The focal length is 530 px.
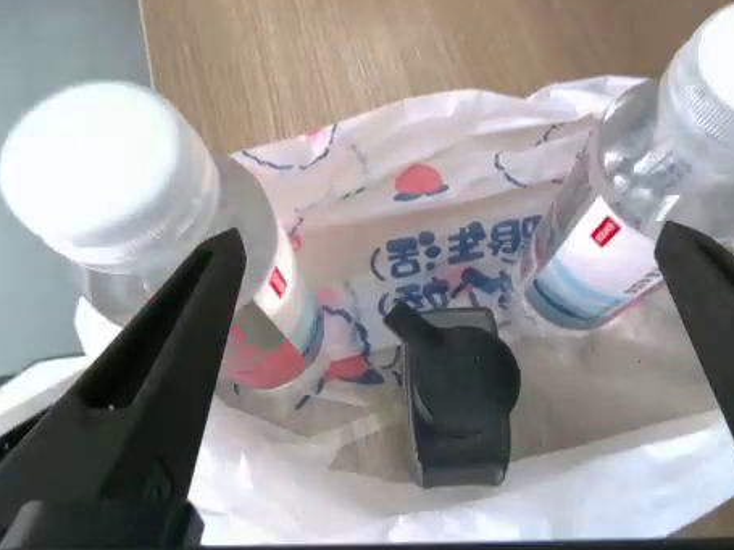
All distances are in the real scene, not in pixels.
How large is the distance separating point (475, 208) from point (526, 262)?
0.052 meters

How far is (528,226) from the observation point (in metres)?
0.294

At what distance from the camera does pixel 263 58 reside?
0.334 meters

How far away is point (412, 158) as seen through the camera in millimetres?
271

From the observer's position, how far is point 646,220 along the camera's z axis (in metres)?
0.152

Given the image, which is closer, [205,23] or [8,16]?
[205,23]

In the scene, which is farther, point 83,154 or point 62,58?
point 62,58

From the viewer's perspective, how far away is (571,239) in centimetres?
18.9

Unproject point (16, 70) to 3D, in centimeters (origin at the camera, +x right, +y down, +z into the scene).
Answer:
(-76.7, -45.1, 120.4)

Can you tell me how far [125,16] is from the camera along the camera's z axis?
1.222 meters

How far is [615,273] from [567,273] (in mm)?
24

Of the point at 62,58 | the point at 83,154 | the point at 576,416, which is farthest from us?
the point at 62,58

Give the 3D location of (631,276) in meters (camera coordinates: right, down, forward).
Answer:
(0.094, 0.001, 0.181)

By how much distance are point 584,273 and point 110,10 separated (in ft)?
4.487

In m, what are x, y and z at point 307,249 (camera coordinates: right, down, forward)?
(-0.032, -0.014, 0.290)

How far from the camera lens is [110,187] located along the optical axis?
11.0cm

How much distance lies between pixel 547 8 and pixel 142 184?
319 millimetres

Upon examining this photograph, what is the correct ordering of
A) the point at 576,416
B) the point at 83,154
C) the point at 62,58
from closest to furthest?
the point at 83,154
the point at 576,416
the point at 62,58

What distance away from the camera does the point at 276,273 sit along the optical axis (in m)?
0.161

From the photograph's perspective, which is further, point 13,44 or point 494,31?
point 13,44

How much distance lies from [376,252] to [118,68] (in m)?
1.126

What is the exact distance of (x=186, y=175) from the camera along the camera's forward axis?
0.116 m

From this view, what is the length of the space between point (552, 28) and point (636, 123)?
0.732ft
